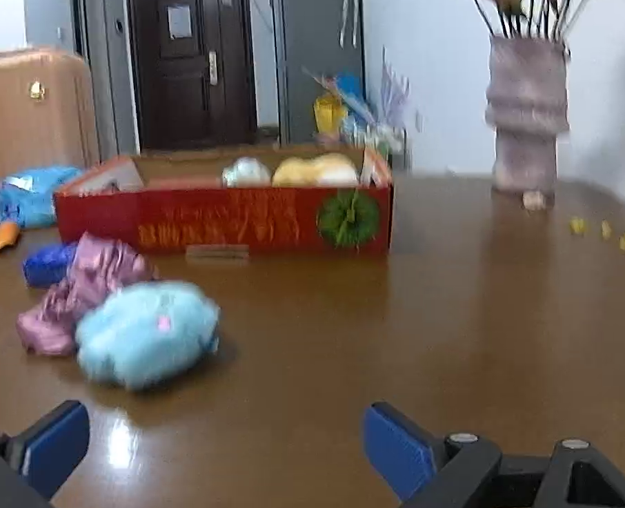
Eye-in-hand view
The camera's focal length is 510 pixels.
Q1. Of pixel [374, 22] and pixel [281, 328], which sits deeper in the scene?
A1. pixel [374, 22]

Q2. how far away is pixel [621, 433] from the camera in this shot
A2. approx. 236 mm

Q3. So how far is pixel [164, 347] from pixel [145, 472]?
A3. approx. 79 mm

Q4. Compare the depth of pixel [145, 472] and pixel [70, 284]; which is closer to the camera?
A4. pixel [145, 472]

